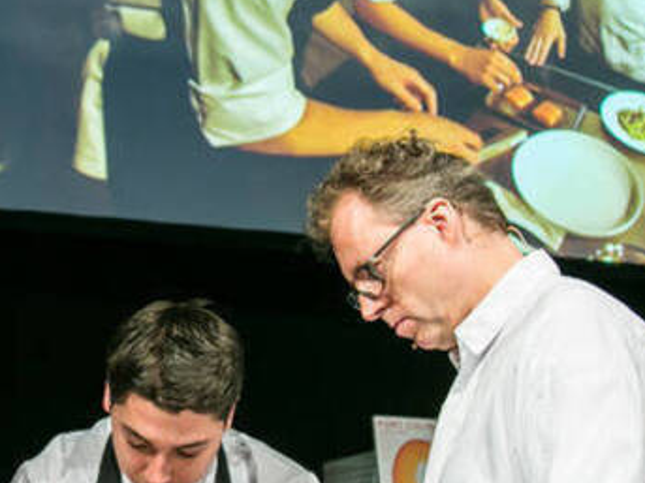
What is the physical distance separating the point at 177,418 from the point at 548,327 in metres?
0.89

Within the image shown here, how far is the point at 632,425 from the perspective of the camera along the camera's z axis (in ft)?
6.11

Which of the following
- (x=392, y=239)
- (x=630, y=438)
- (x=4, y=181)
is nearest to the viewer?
(x=630, y=438)

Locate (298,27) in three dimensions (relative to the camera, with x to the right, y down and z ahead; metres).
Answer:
(-0.06, -0.48, 3.83)

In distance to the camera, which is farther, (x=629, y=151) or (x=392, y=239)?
(x=629, y=151)

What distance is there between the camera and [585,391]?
188 cm

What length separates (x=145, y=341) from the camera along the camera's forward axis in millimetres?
2718

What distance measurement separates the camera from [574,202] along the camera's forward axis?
13.0 feet

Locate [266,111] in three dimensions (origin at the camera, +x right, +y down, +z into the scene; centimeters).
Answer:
(-13, -29, 375)

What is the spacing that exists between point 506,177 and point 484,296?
5.78 ft

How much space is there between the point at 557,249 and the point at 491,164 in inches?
9.5

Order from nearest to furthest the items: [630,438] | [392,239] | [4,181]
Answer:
[630,438], [392,239], [4,181]

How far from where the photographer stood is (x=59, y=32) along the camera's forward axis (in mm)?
3613

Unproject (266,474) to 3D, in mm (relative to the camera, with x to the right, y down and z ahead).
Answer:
(-101, 419, 3042)

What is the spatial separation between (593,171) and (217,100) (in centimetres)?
91

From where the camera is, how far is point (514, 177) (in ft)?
12.8

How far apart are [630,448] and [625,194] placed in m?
2.23

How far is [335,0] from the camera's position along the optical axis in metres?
3.89

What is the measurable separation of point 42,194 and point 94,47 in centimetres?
36

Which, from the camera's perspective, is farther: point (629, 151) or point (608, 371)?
point (629, 151)

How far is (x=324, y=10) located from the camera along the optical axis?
12.7ft

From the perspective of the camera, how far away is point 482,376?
2.10 meters
